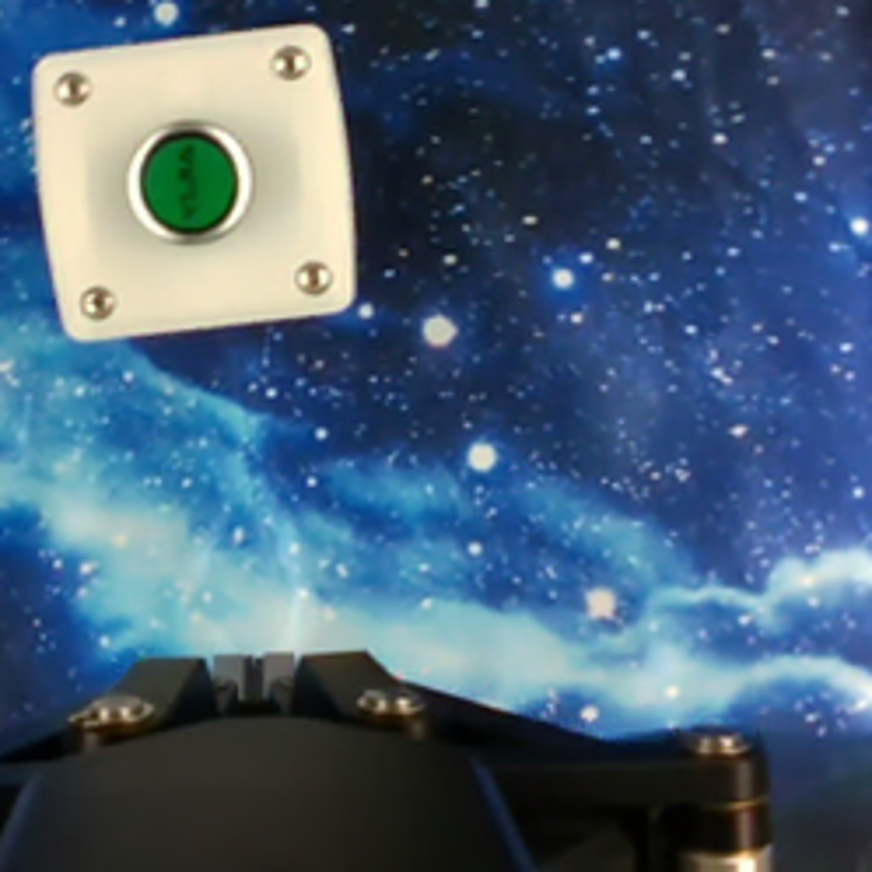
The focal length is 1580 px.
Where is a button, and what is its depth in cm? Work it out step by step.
Pixel: (194, 173)
Edges: (134, 183), (246, 183)
Size in the image = 246 - 134 = 112 px
Actual size ≈ 2.6 cm
Distance from the camera = focal length * actual size / size in the image = 1580 * 2.6 / 112 = 36.7 cm
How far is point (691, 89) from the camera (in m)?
0.440
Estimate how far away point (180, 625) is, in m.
0.453
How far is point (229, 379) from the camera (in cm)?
44.9
